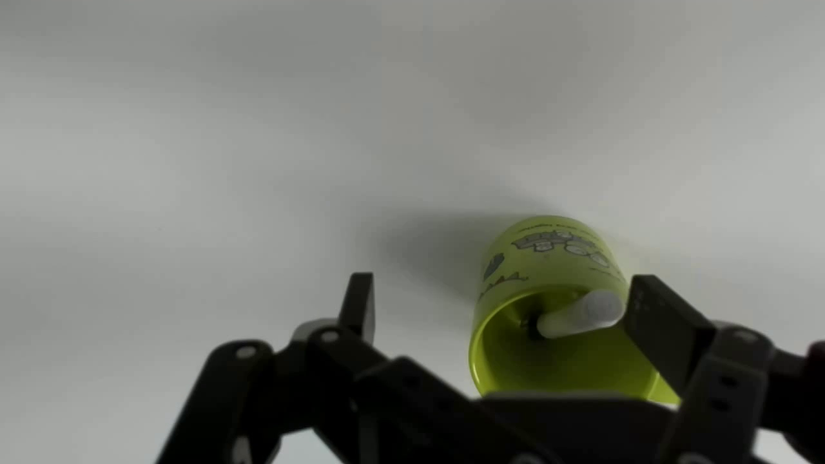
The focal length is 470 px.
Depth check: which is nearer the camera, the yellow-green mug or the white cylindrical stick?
the white cylindrical stick
